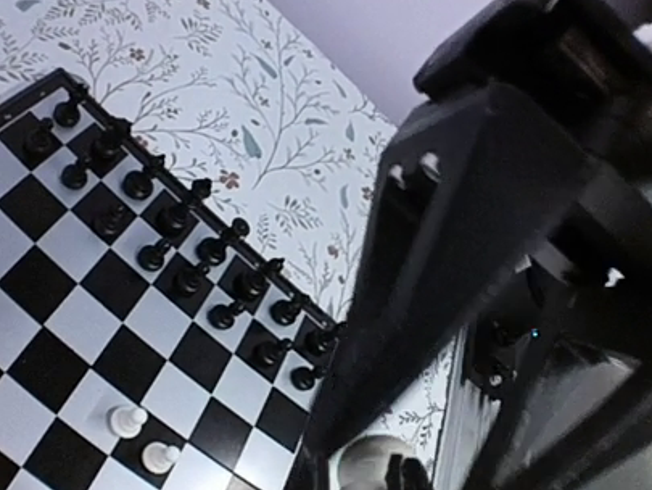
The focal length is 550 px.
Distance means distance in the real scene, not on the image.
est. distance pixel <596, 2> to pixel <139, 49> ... 0.391 m
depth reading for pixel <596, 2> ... 0.086 m
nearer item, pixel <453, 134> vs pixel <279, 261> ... Pixel <453, 134>
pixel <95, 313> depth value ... 0.271 m
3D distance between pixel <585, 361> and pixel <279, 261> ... 0.216 m
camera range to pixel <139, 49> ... 0.403 m
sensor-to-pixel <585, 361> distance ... 0.143 m
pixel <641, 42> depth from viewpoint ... 0.088 m
